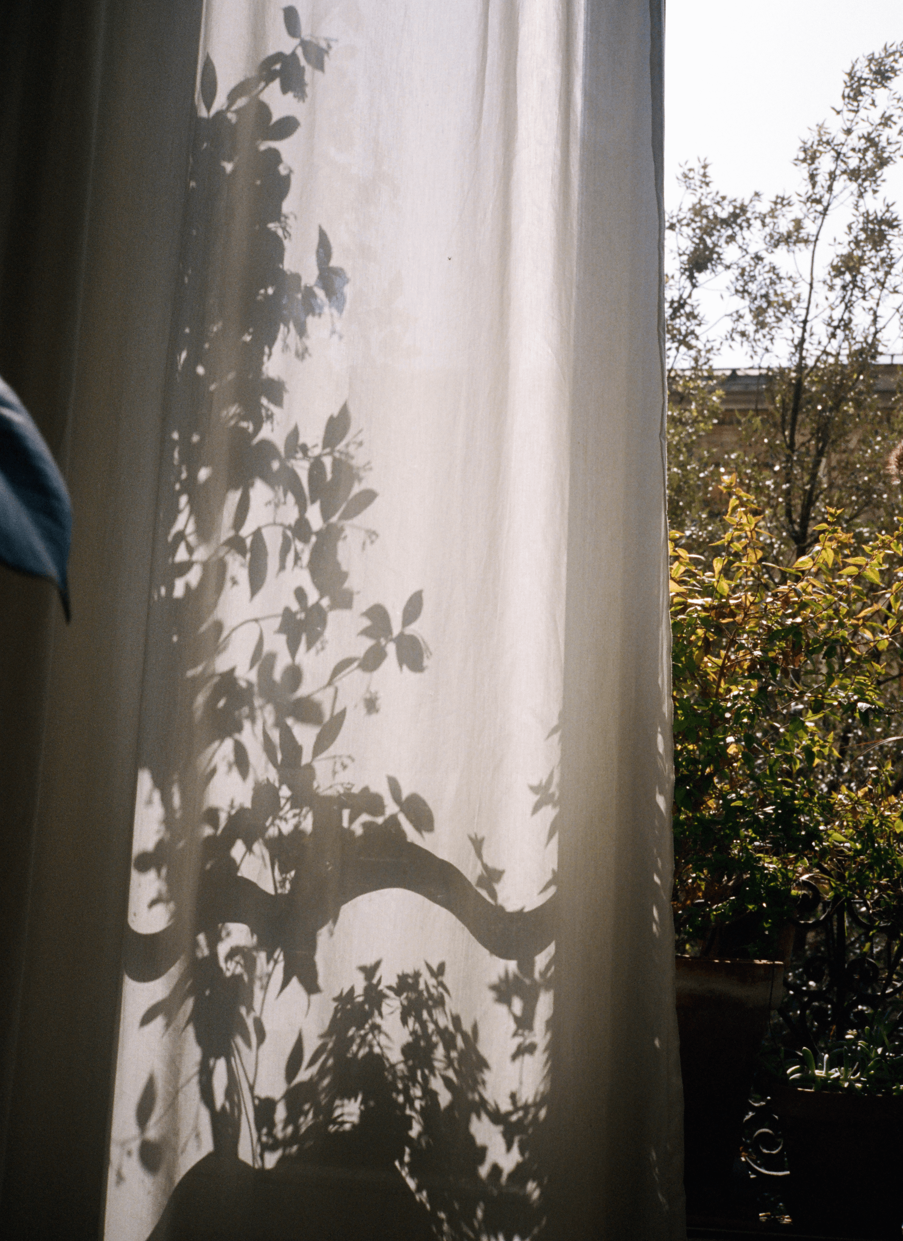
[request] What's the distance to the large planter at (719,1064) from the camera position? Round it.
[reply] around 1.7 m
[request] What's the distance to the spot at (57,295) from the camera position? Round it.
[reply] around 1.7 m
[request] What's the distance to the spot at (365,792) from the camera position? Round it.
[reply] around 1.6 m
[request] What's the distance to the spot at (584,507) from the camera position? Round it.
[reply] around 1.6 m
